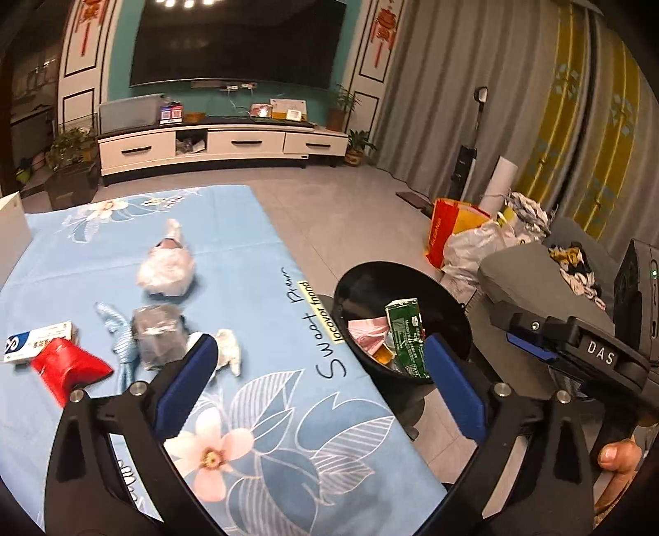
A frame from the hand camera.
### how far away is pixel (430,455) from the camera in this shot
approx. 51.0 cm

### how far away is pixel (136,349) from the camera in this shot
approx. 19.6 cm

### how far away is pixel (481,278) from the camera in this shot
approx. 65.2 cm

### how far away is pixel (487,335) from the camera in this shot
approx. 67.1 cm

